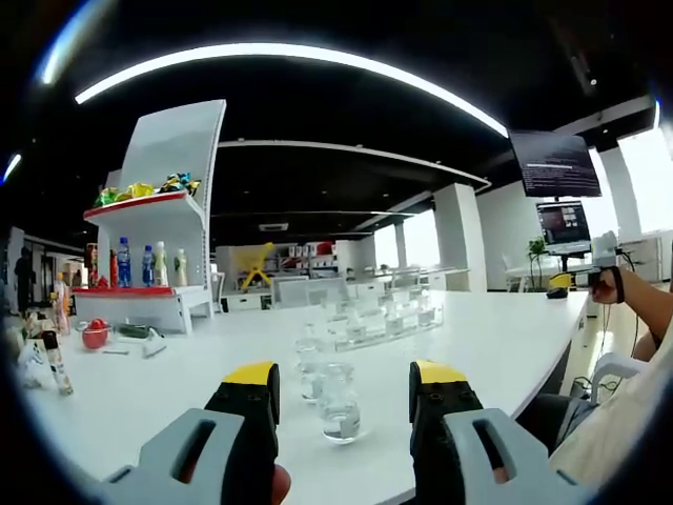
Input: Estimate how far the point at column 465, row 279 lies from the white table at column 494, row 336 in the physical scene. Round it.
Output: Approx. 14 ft
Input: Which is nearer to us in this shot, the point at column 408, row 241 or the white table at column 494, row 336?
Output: The white table at column 494, row 336
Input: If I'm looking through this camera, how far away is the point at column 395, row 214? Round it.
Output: Approx. 19 ft
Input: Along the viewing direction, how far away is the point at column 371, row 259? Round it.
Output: Approx. 21 ft
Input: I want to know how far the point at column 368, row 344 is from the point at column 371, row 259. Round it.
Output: Approx. 19 ft
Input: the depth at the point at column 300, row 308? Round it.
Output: Approx. 4 ft
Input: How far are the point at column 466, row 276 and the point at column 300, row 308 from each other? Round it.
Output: Approx. 13 ft
